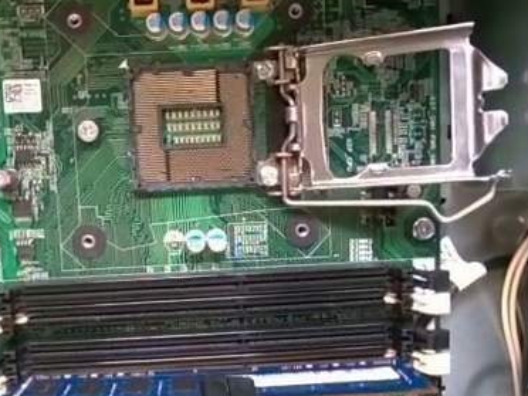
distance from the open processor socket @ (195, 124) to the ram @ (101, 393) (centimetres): 9.6
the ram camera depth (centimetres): 18.5
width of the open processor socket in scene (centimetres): 3.9
